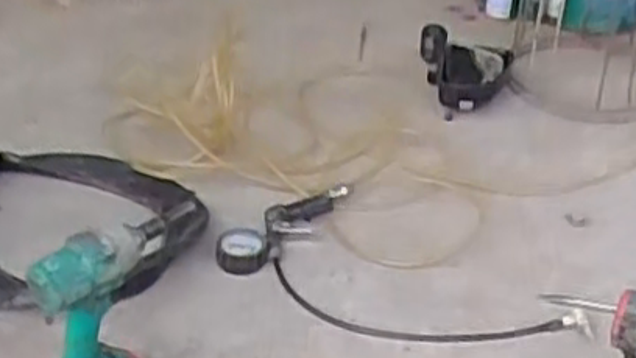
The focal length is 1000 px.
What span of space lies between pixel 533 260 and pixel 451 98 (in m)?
0.359

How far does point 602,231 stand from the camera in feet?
4.776

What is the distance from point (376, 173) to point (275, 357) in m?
0.426

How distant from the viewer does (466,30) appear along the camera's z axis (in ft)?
6.350

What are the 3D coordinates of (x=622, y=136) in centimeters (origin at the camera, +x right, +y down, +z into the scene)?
(50.6, -7.1, 165.4)

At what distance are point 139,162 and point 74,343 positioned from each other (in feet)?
1.551

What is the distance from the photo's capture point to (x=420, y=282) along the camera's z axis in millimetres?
1339

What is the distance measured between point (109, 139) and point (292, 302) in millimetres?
412

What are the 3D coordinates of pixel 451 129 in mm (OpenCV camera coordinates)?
(212, -78, 1593)

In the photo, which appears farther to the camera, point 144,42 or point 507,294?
point 144,42

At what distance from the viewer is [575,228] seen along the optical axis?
57.35 inches

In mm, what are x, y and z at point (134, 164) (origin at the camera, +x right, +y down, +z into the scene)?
(-271, -22, 1494)

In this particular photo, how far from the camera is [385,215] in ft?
4.740

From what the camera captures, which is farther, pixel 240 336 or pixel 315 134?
pixel 315 134

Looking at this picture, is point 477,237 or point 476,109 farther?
point 476,109

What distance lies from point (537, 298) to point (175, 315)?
483mm

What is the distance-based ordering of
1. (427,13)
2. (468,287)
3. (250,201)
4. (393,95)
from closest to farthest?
(468,287)
(250,201)
(393,95)
(427,13)

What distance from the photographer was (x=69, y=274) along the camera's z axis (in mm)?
991

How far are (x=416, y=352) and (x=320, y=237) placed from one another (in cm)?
24.8

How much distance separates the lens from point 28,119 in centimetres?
153.2

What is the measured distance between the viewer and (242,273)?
4.381ft

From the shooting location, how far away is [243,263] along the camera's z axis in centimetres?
134.0

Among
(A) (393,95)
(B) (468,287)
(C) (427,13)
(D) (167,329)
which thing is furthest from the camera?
(C) (427,13)
